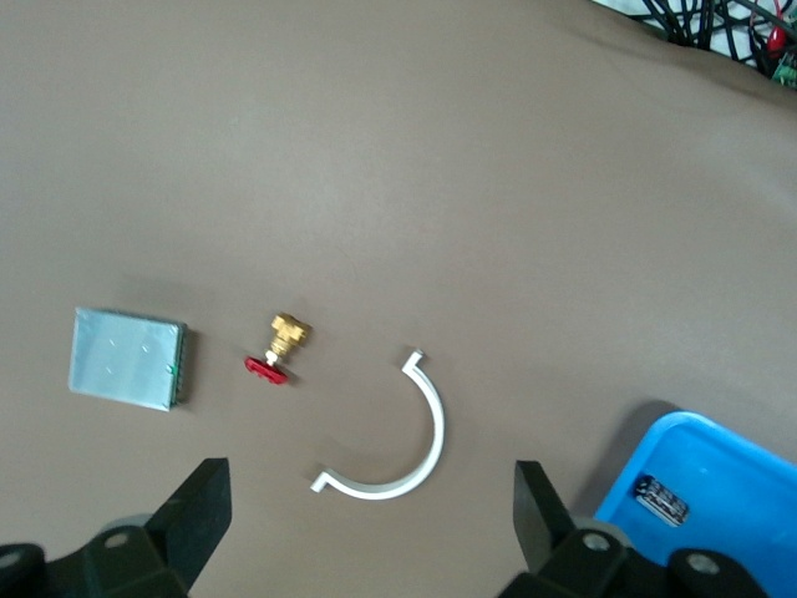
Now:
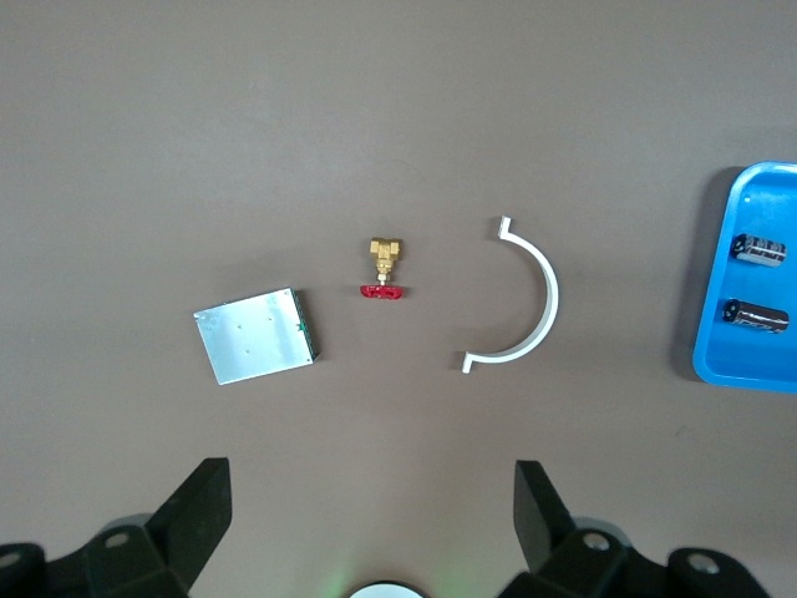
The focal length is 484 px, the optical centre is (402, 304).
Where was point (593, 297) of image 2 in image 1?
[477, 471]
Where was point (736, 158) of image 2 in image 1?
[673, 394]
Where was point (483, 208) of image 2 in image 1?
[402, 333]
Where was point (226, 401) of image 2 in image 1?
[68, 408]
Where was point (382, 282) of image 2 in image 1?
[271, 361]
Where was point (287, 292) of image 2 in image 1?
[174, 329]
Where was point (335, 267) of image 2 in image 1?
[237, 324]
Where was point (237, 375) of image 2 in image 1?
[89, 388]
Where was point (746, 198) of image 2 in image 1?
[668, 440]
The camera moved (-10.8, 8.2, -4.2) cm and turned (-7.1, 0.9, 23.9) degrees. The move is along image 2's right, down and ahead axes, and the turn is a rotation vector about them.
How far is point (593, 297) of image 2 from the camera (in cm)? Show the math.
Match in image 1: (477, 471)
Lens distortion: small
Without the rotation = (477, 471) rotated by (7.1, -0.9, -23.9) degrees = (514, 366)
Parallax in x = 514 - 593 = -79 px
Pixels from centre = 514 - 402 = 112 px
Depth = (focal length * move right - pixels from centre * move ahead) / parallax = (484 * (-10.8) - 112 * (-4.2)) / (-79) = (-5227.2 - (-470.4)) / (-79) = -4756.8 / (-79) = 60.2 cm
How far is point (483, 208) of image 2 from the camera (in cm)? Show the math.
Match in image 1: (402, 333)
Lens distortion: small
Without the rotation = (402, 333) rotated by (7.1, -0.9, -23.9) degrees = (394, 274)
Parallax in x = 394 - 483 = -89 px
Pixels from centre = 394 - 402 = -8 px
Depth = (focal length * move right - pixels from centre * move ahead) / parallax = (484 * (-10.8) - (-8) * (-4.2)) / (-89) = (-5227.2 - 33.6) / (-89) = -5260.8 / (-89) = 59.1 cm
